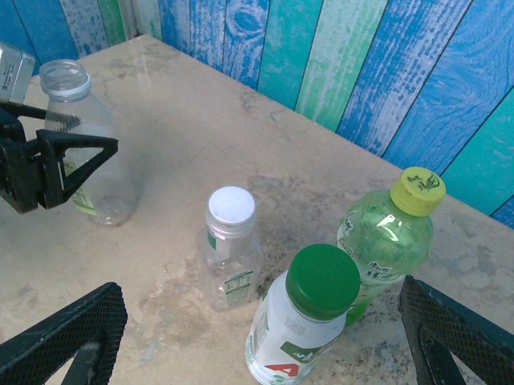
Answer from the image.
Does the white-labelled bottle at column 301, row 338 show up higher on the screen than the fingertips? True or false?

false

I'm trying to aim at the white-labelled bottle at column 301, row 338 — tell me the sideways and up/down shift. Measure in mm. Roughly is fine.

right 25 mm; down 96 mm

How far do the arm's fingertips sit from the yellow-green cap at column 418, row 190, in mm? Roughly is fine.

147 mm

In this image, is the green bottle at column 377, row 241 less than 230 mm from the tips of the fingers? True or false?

true

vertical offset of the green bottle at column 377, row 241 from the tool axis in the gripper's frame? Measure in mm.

down 63 mm

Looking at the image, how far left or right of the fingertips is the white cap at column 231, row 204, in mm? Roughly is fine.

left 23 mm

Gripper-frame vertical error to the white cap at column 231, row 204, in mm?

down 51 mm

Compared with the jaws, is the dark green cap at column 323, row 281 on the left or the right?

right

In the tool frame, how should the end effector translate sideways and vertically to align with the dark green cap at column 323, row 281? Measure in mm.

right 34 mm; down 51 mm

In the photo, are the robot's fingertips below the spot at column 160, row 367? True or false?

false

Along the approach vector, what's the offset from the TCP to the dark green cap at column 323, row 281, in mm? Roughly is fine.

60 mm

